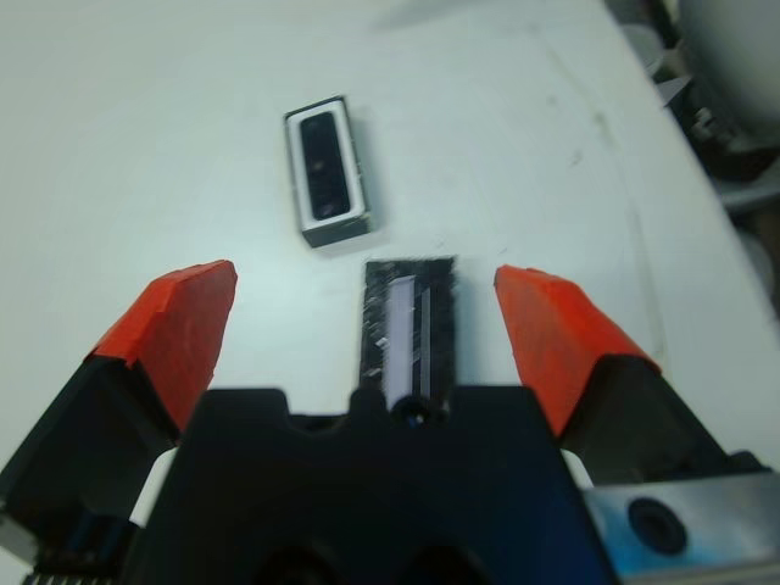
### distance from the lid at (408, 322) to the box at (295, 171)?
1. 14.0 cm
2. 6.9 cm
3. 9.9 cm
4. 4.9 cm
1. 14.0 cm

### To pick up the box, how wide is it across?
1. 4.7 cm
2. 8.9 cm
1. 4.7 cm

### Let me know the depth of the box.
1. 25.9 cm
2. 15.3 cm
1. 25.9 cm

